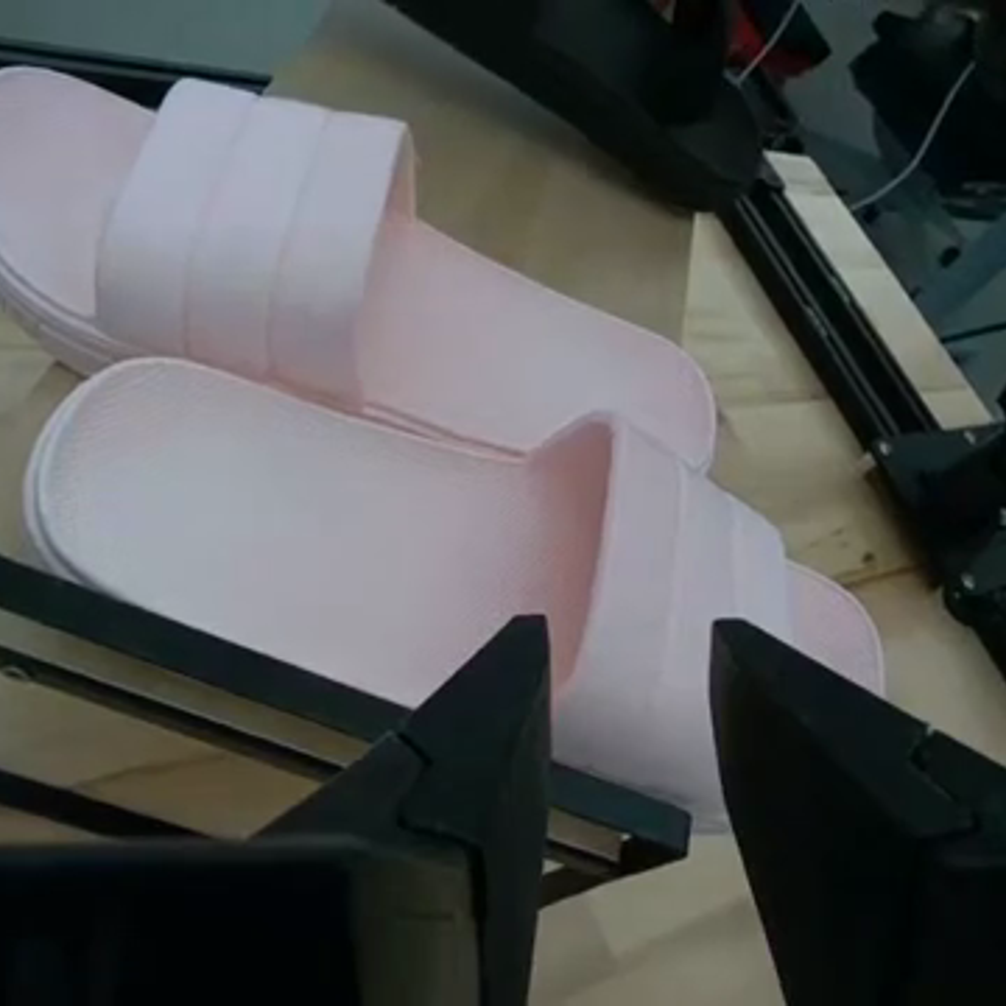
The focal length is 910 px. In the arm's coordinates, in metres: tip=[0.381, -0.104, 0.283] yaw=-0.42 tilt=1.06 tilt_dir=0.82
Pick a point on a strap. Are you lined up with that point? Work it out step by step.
Strap: pixel (266, 185)
Going straight down, the gripper lands at: (164, 982)
Gap right in the image ≈ -0.051 m, after correcting for the viewing angle (in raw pixels, the point is right of the landing spot)
Gap up in the image ≈ 0.167 m
Image right, in the arm's axes = (cos(yaw), sin(yaw)) = (cos(-0.42), sin(-0.42)) = (0.913, -0.408)
Image up, in the arm's axes = (-sin(yaw), cos(yaw)) = (0.408, 0.913)
Move = gap right × image right + gap up × image up = -0.051 × (0.913, -0.408) + 0.167 × (0.408, 0.913) = (0.022, 0.173) m
Target = tip + move = (0.381, -0.104) + (0.022, 0.173) = (0.403, 0.069) m
Length of the move = √(0.022² + 0.173²) = 0.174 m
Lined up (within 0.02 m)? 0.174 ≥ 0.02, so no
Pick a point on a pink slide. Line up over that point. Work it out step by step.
Pink slide: pixel (197, 233)
Going straight down, the gripper lands at: (164, 982)
Gap right in the image ≈ -0.065 m, after correcting for the viewing angle (in raw pixels, the point is right of the landing spot)
Gap up in the image ≈ 0.152 m
Image right, in the arm's axes = (cos(yaw), sin(yaw)) = (cos(-0.42), sin(-0.42)) = (0.913, -0.408)
Image up, in the arm's axes = (-sin(yaw), cos(yaw)) = (0.408, 0.913)
Move = gap right × image right + gap up × image up = -0.065 × (0.913, -0.408) + 0.152 × (0.408, 0.913) = (0.003, 0.165) m
Target = tip + move = (0.381, -0.104) + (0.003, 0.165) = (0.384, 0.061) m
Length of the move = √(0.003² + 0.165²) = 0.165 m
Already lined up (within 0.02 m)? 0.165 ≥ 0.02, so no
